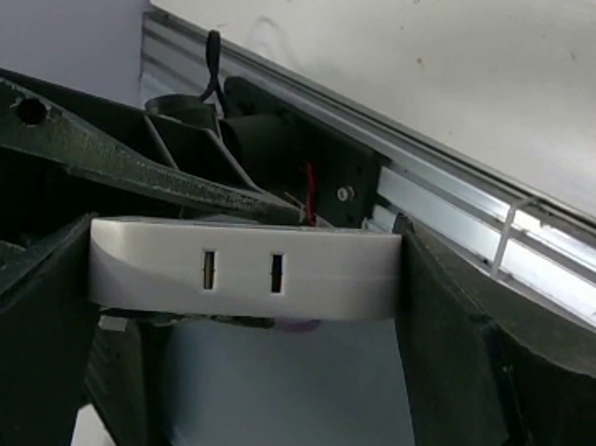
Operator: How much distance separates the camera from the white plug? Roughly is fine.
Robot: 5 inches
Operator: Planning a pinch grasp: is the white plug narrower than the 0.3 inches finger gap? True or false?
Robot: false
